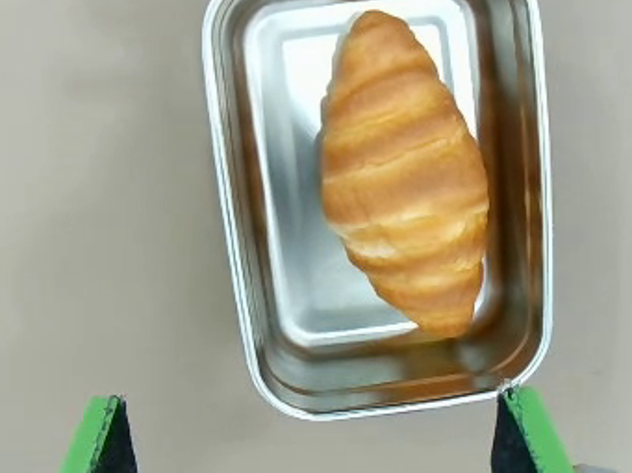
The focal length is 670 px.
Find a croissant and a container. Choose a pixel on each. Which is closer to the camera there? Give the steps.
Croissant: at (404, 193), depth: about 25.8 cm
Container: at (330, 351), depth: about 32.2 cm
Compare the depths: 25.8 < 32.2
Closer: croissant
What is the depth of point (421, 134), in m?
0.26
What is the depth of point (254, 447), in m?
0.34
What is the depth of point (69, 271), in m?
0.32
